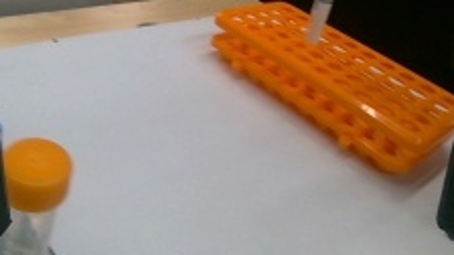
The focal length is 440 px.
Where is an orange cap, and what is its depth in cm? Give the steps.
Position in the image: (37, 160)
Edges: (37, 138), (37, 211)
Span in pixels = 211 - 138 = 73 px
Real span: about 2.2 cm
Depth = focal length * real span / span in pixels = 440 * 2.2 / 73 = 13.3 cm
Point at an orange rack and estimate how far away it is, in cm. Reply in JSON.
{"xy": [390, 114], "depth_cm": 36.8}
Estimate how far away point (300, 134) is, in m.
0.40
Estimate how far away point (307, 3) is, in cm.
133.4
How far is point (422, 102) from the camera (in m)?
0.40
